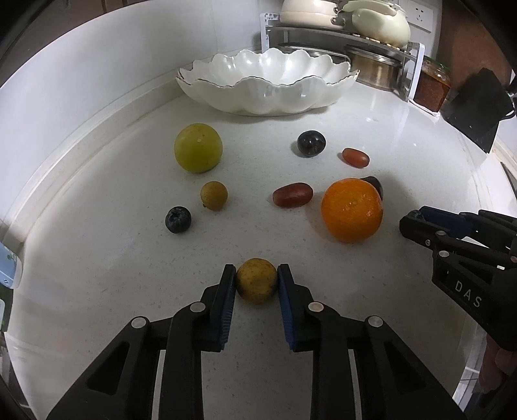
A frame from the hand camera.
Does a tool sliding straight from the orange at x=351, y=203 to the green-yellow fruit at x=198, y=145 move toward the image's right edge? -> no
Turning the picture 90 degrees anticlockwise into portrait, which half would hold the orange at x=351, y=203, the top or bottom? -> top
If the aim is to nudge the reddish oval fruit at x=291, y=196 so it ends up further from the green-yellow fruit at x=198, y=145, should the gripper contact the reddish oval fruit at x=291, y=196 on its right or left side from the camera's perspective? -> left
